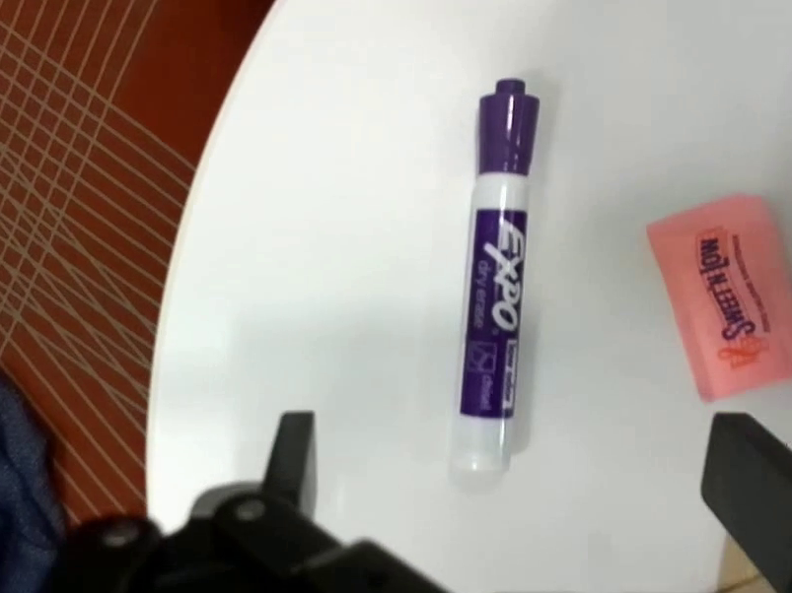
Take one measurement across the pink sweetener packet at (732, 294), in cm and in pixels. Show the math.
Physical size ≈ 6.0 cm
Endpoints: (703, 204), (763, 387)
Apparent size = √((763 - 703)² + (387 - 204)²) = 193 px
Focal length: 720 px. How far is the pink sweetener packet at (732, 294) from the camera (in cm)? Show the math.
Depth = focal length × physical size / apparent size = 720 × 6.0 / 193 = 22.4 cm
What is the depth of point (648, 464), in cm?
23.6
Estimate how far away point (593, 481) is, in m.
0.238
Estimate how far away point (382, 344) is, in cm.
23.6
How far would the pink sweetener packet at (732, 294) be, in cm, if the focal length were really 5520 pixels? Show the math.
Depth = focal length × physical size / apparent size = 5520 × 6.0 / 193 = 171.6 cm
